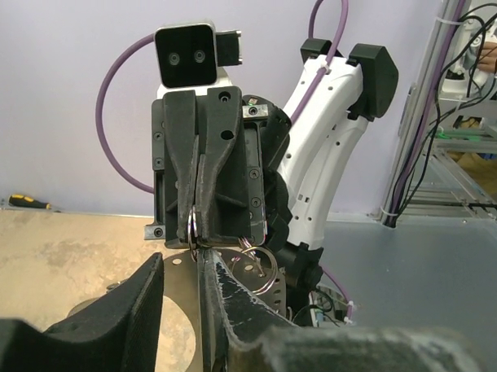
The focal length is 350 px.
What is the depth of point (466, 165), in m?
1.186
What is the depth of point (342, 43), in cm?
65.4
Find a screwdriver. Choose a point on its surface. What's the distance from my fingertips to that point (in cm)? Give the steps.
Where the fingertips would meet: at (185, 255), depth ≈ 14.8 cm
Screwdriver: at (19, 201), depth ≈ 89.6 cm
Forward = object depth − fingertip depth = 89.6 − 14.8 = 74.8 cm
Right of the fingertips ≈ -46.6 cm
Down from the fingertips ≈ -1.6 cm
Total distance = √(forward² + right² + down²) = √(74.8² + (-46.6)² + (-1.6)²) = 88.1 cm
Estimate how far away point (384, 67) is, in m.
0.405
